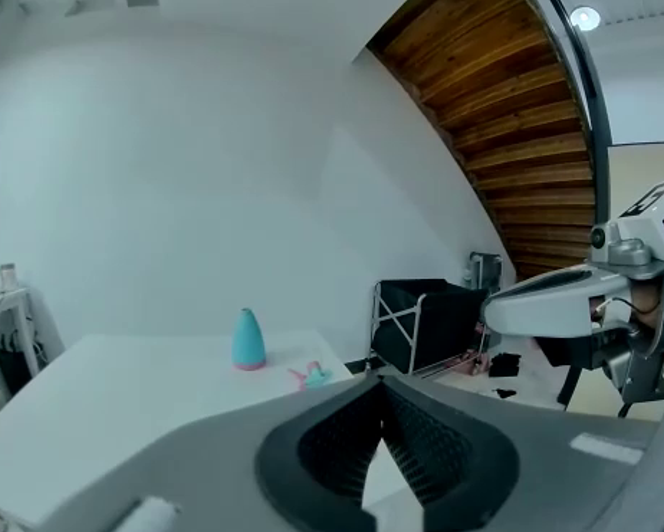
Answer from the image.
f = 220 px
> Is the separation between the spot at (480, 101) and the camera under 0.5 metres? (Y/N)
N
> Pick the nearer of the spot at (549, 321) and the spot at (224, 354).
the spot at (549, 321)
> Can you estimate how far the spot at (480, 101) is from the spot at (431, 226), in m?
1.13 metres
